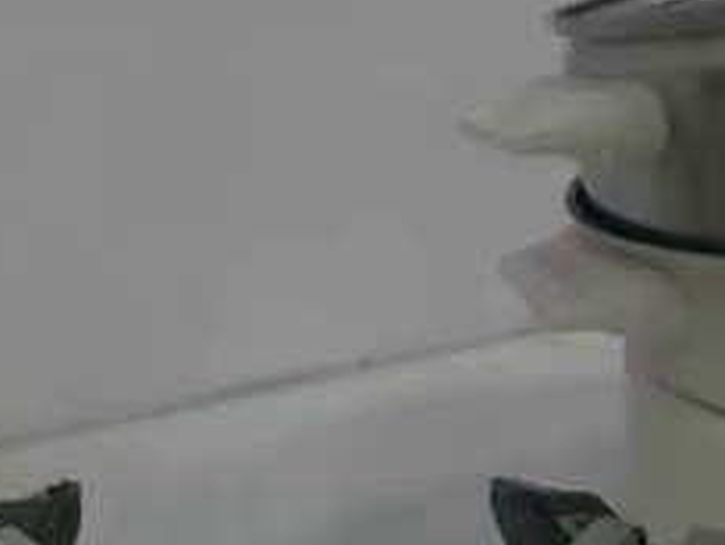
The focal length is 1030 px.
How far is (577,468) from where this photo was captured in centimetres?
52.3

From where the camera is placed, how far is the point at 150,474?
595 mm

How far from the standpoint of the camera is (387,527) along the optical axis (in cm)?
49.3

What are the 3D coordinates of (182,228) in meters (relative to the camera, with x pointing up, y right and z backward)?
(0.029, -0.120, -0.662)

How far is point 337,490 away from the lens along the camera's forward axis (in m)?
0.540

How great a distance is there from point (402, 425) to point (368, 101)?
0.205m

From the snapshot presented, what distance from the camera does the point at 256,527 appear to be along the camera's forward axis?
51.3 centimetres

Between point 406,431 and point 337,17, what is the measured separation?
25.7cm

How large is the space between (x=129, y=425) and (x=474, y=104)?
31.0cm

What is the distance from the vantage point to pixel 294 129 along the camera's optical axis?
65.5cm

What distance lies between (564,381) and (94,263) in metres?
0.306

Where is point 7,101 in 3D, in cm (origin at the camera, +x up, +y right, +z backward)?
(10.9, -22.6, -62.5)

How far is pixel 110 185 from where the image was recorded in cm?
64.8

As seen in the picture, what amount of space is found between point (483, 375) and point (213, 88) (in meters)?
0.247

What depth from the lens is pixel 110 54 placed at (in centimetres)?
62.6

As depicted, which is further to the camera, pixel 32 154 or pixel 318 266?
pixel 318 266

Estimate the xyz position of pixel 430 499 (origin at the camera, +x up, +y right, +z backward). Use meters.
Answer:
(-0.112, 0.032, -0.514)

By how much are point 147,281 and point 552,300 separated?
37.6cm

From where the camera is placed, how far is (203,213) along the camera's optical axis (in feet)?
2.170
